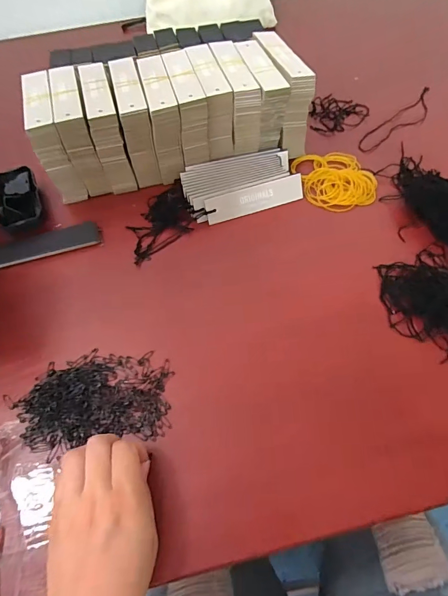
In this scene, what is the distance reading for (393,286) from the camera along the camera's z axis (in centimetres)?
39.9

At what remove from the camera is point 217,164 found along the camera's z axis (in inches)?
19.31

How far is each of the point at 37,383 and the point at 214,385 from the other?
0.553 ft

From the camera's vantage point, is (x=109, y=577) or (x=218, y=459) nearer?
(x=109, y=577)

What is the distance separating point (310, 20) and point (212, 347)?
3.054ft

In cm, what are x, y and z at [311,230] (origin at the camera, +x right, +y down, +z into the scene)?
(10.8, -8.4, 46.3)

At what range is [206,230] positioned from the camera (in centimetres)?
46.3

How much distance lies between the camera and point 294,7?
0.909m

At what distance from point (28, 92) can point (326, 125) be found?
1.335 ft

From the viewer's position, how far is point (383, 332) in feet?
1.229

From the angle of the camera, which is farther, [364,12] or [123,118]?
[364,12]

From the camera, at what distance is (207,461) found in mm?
323

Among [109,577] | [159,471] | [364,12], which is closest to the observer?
[109,577]

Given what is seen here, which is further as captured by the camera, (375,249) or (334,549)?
(334,549)

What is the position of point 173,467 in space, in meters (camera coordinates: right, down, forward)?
(-0.042, 0.142, 0.314)

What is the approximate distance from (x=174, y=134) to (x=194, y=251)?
0.145m

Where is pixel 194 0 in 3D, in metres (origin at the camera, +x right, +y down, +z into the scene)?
(-0.053, -0.534, 0.674)

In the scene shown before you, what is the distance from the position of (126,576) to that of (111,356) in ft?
0.619

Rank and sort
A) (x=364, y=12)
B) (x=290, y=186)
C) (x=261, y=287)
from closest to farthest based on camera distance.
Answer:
(x=261, y=287) → (x=290, y=186) → (x=364, y=12)

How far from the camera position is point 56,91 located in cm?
45.4

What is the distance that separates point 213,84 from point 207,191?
125mm

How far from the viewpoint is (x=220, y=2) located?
2.262ft

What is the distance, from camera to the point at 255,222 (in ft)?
1.556
